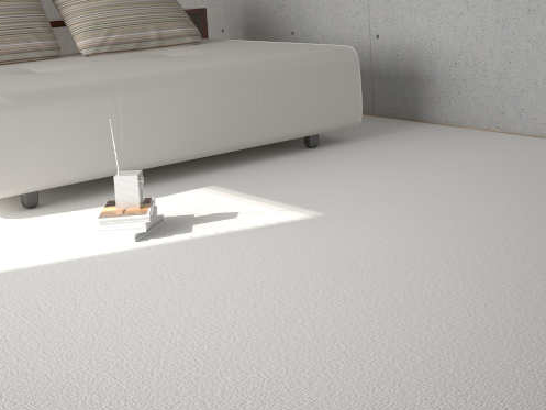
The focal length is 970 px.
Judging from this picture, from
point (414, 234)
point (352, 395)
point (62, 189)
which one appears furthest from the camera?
point (62, 189)

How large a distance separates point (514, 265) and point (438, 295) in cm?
35

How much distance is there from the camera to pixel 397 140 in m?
5.23

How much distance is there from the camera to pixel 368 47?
5.99 meters

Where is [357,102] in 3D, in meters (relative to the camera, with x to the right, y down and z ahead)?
(0.45, -0.54, 5.18)

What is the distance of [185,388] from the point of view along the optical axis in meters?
2.41

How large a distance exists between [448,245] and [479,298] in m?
0.52

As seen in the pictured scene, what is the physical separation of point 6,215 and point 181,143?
85 cm

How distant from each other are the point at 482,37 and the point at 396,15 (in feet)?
2.27

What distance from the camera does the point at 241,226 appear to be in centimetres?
376

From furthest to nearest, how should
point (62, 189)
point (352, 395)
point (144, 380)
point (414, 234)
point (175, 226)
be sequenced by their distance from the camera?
point (62, 189), point (175, 226), point (414, 234), point (144, 380), point (352, 395)

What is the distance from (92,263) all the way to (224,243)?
1.52ft

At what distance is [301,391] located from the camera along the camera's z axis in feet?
7.67

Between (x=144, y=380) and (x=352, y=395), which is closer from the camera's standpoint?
(x=352, y=395)

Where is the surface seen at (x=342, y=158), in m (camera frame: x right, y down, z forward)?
(0.34, -0.23, 4.85)

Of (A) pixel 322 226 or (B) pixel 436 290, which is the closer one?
(B) pixel 436 290

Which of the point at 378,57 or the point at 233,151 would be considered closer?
the point at 233,151

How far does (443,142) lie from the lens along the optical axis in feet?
16.7

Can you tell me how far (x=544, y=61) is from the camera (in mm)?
4926

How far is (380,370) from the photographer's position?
7.91ft

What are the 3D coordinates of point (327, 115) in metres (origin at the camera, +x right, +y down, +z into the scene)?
(0.29, -0.46, 5.07)

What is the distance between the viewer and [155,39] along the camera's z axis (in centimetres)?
570

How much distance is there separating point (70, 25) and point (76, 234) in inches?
83.4
